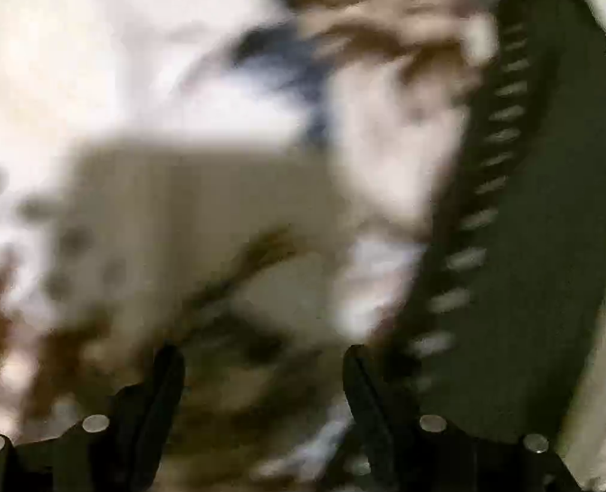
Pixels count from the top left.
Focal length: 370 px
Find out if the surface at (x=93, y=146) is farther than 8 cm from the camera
Yes
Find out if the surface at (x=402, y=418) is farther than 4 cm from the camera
Yes
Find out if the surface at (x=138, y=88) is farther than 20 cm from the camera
No
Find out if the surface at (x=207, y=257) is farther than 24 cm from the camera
No
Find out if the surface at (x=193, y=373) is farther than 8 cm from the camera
Yes
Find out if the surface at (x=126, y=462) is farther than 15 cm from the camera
No
